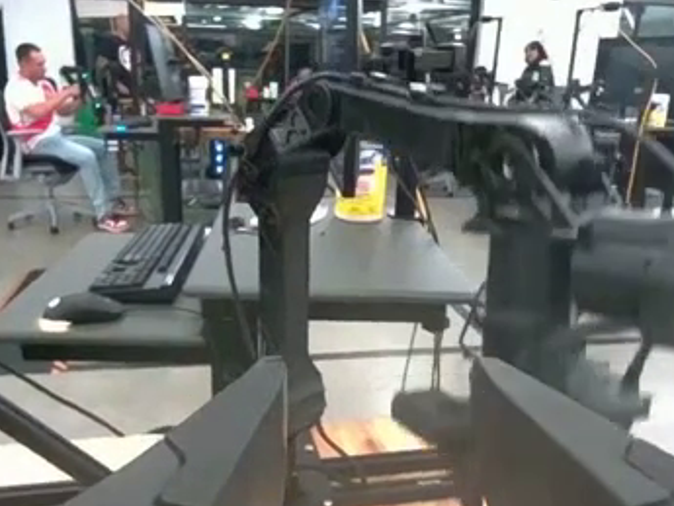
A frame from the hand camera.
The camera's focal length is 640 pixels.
Prompt: Please tell me the depth of the spot at (104, 22) as seen from the camera. In feet, please. Use a full sentence.
Response: The spot at (104, 22) has a depth from the camera of 17.2 feet.

Prompt: depth of the spot at (190, 32) relative to the spot at (587, 387), how much more
In feet, please. Use a full sentence.
Response: The distance from the camera to the spot at (190, 32) minus the distance to the spot at (587, 387) comes out to 15.7 feet.

Prompt: Depth estimate for the spot at (14, 227), please. In feet, please. Use a full sentence.
Response: The image puts the spot at (14, 227) at a depth of 16.0 feet.

Prompt: If I'm looking through this camera, how far away is the spot at (665, 381)? In feet, please. Use a full sentence.
Response: The spot at (665, 381) sits 9.9 feet from the camera.

Prompt: At what distance from the camera does the spot at (583, 61) appear? In feet, please. Use a full sentence.
Response: The spot at (583, 61) lies at roughly 18.7 feet from the camera.

